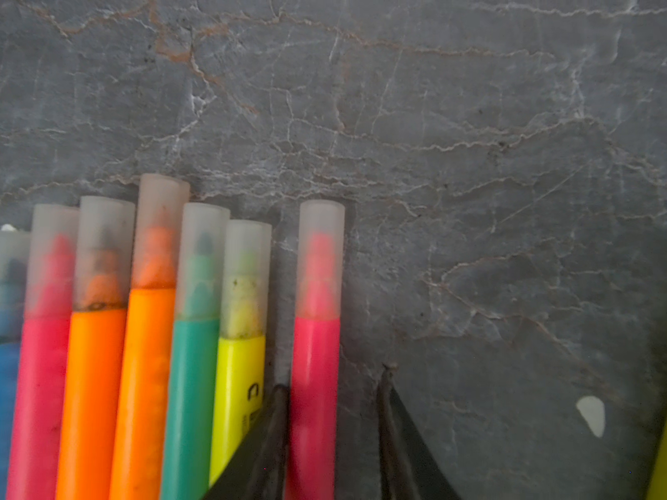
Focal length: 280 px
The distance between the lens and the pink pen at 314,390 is 8.8 cm.
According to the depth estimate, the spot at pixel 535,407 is 9.8 cm from the camera.
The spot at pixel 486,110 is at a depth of 10.4 cm.
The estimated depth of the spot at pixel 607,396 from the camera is 9.8 cm.
